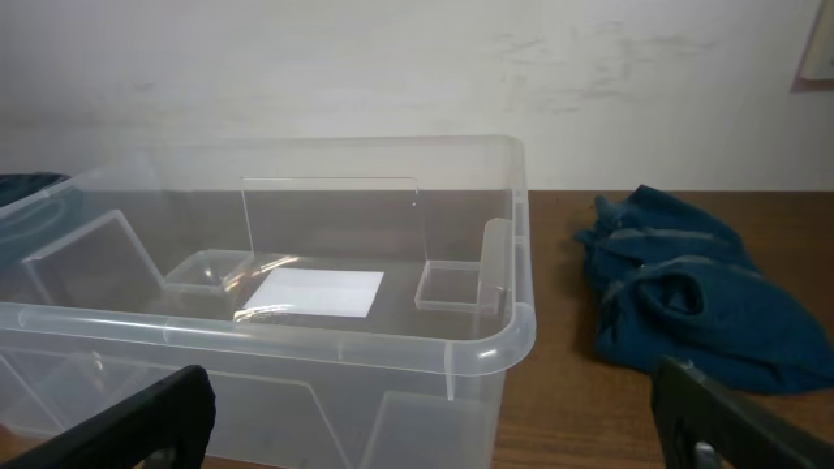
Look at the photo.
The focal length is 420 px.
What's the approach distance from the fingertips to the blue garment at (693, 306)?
16.7 centimetres
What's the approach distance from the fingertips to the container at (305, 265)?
33.9 centimetres
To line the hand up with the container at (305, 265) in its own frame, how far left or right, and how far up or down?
left by 12.1 centimetres, down by 15.6 centimetres
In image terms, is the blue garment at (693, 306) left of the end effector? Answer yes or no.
no
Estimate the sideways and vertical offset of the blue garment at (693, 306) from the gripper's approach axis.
right by 18.8 centimetres, down by 9.2 centimetres
